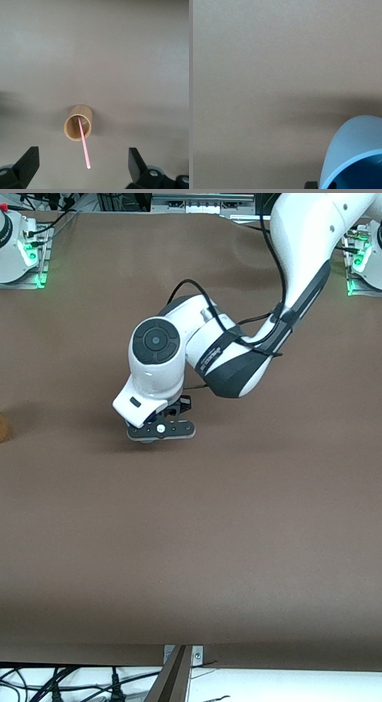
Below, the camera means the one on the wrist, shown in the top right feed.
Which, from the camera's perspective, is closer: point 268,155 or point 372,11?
point 372,11

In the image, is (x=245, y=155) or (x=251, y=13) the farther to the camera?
(x=245, y=155)

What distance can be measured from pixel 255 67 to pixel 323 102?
71 millimetres

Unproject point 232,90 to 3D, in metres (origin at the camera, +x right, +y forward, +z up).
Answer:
(-0.050, 0.258, 0.004)

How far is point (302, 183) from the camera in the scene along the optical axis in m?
0.270

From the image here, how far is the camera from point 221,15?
0.245m

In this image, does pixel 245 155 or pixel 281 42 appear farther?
pixel 245 155

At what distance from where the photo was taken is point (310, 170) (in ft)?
0.872

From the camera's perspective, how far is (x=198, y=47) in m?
0.254

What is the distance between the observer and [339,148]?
15.9 centimetres

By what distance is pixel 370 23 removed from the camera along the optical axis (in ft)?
0.744

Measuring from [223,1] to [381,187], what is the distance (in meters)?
0.209

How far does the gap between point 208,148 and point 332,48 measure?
0.155 m

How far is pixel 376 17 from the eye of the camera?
225 millimetres

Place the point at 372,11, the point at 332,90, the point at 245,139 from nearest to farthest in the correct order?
the point at 372,11 → the point at 332,90 → the point at 245,139

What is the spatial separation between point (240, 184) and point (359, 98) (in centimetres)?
14.9

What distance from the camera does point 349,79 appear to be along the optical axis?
0.240 meters

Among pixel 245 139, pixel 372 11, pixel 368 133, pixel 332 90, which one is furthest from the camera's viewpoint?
pixel 245 139

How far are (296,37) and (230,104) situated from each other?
0.089 meters

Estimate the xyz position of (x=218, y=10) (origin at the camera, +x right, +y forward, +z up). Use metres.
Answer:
(-0.058, 0.244, 0.074)

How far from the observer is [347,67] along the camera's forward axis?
9.37 inches

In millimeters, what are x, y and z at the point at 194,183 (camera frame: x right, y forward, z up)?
(-92, 284, -90)

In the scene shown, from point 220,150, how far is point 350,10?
182 mm
